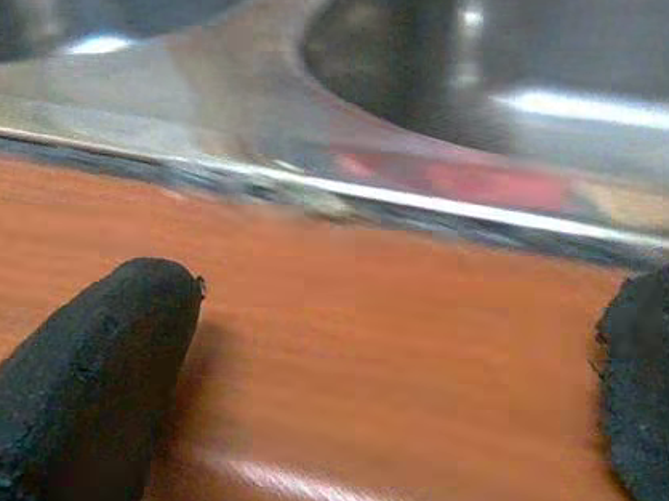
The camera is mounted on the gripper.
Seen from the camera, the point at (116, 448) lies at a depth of 76 mm.
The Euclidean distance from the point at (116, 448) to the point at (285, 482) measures 24 mm.
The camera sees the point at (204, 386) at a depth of 101 mm.
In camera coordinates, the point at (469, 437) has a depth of 93 mm.
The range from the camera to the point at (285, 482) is 89 mm.
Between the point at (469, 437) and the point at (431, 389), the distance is 10 mm.
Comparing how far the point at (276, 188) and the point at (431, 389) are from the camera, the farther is the point at (276, 188).
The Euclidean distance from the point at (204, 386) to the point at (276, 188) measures 48 mm.
